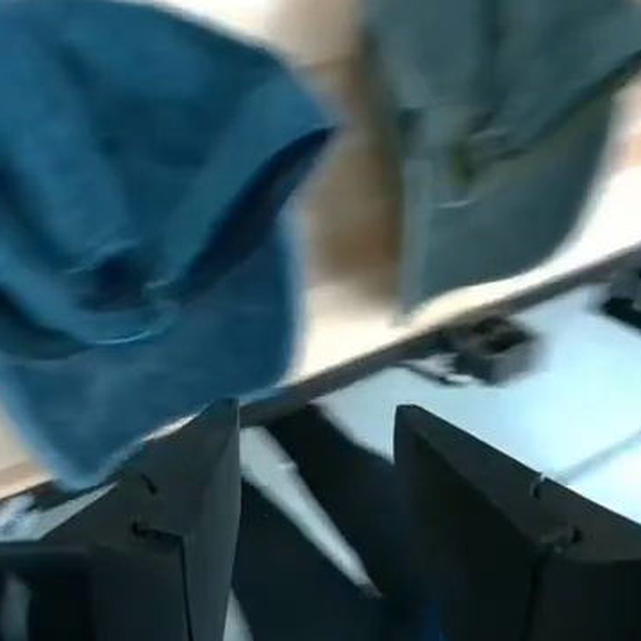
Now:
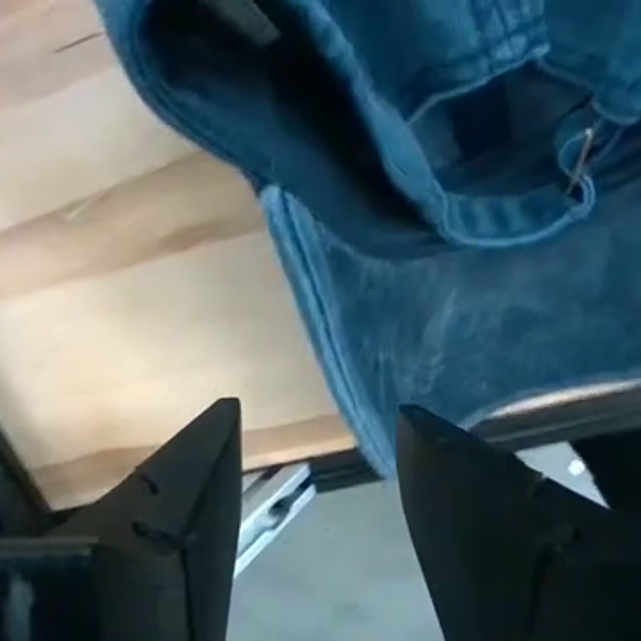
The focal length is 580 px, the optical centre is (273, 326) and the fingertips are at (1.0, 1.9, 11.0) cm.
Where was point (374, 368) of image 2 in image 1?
[52, 426]
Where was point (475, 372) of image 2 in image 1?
[130, 414]
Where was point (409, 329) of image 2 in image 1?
[76, 398]
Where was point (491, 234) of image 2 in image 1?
[120, 335]
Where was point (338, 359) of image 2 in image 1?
[25, 426]
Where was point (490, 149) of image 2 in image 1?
[112, 285]
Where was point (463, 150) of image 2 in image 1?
[97, 285]
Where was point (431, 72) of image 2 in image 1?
[65, 260]
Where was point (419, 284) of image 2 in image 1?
[78, 369]
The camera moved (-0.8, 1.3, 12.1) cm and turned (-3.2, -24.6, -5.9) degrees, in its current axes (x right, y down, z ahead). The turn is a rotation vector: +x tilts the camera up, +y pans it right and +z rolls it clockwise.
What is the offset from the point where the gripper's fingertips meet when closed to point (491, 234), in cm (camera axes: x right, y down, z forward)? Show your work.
In image 1: (120, 335)
Lens distortion: small
Without the rotation = (120, 335) rotated by (3.2, 24.6, 5.9) degrees = (375, 300)
Parallax in x = 375 - 491 = -116 px
Pixels from centre = 375 - 273 = 102 px
Depth = (focal length * move right - pixels from centre * move ahead) / parallax = (580 * (-0.8) - 102 * 12.1) / (-116) = (-464 - 1234.2) / (-116) = -1698.2 / (-116) = 14.6 cm
Right of the camera = (x - centre x) * depth / focal length = (491 - 273) * 14.6 / 580 = 5.5 cm
Down from the camera = (y - centre y) * depth / focal length = (234 - 326) * 14.6 / 580 = -2.3 cm
Offset = (right, down, depth) - fingertips = (5.5, -2.3, 14.6) - (1.0, 1.9, 11.0) = (4.5, -4.2, 3.6) cm
Is that point where the fingertips would close? no
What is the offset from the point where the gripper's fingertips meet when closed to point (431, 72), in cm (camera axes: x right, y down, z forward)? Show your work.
In image 1: (65, 260)
Lens distortion: small
Without the rotation = (65, 260) rotated by (3.2, 24.6, 5.9) degrees = (331, 223)
Parallax in y = 223 - 72 = 151 px
Pixels from centre = 223 - 326 = -103 px
Depth = (focal length * move down - pixels from centre * move ahead) / parallax = (580 * 1.3 - (-103) * 12.1) / 151 = (754 - (-1246.3)) / 151 = 2000.3 / 151 = 13.2 cm
Right of the camera = (x - centre x) * depth / focal length = (431 - 273) * 13.2 / 580 = 3.6 cm
Down from the camera = (y - centre y) * depth / focal length = (72 - 326) * 13.2 / 580 = -5.8 cm
Offset = (right, down, depth) - fingertips = (3.6, -5.8, 13.2) - (1.0, 1.9, 11.0) = (2.6, -7.7, 2.2) cm
Is that point where the fingertips would close? no
